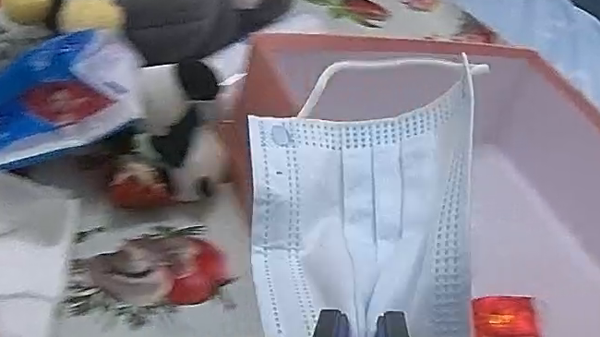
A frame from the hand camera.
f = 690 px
Question: Would pulling the blue face mask toward the blue plastic packet at column 68, row 93 mean dragging it to the right in the image?
Answer: no

Question: Seen from the reverse side of a transparent slide of this photo, which side of the blue plastic packet at column 68, row 93 is the blue face mask on: right or left?
Answer: left

Question: If the blue face mask and the blue plastic packet at column 68, row 93 swapped places, would the blue face mask look bigger to the camera afterward?
Answer: no

Question: If the rule is 'grab the blue plastic packet at column 68, row 93 unless it is farther from the camera than the blue face mask', should the blue plastic packet at column 68, row 93 be grabbed?
Answer: no

